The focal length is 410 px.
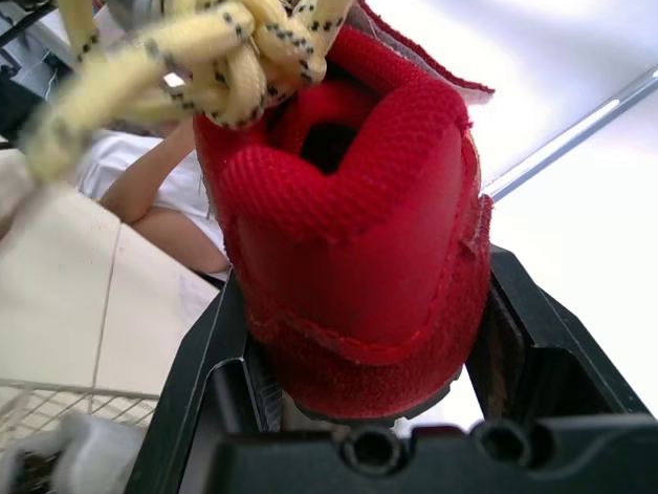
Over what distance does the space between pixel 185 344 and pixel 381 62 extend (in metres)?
0.056

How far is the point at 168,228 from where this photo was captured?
86.7cm

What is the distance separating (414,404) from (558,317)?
0.028m

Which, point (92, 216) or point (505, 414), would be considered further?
point (92, 216)

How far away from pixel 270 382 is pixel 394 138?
0.047 meters

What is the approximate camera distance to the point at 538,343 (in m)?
0.061

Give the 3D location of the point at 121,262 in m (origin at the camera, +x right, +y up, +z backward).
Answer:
(-0.310, -0.023, -0.600)

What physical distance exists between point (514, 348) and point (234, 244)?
0.155 feet

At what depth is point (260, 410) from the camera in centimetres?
7.1

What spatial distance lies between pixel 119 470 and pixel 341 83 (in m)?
0.170

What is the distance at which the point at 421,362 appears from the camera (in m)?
0.064

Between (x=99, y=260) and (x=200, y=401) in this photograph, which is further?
(x=99, y=260)

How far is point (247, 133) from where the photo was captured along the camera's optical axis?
0.062 metres

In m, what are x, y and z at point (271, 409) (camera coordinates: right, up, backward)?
(-0.010, -0.030, -0.074)

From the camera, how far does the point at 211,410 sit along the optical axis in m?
0.062

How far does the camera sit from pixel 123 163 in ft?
2.986

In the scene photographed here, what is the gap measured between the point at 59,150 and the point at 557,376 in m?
0.084

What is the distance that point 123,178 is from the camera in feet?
2.880

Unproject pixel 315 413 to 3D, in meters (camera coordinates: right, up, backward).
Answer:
(-0.002, -0.030, -0.072)

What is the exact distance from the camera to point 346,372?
6.3cm
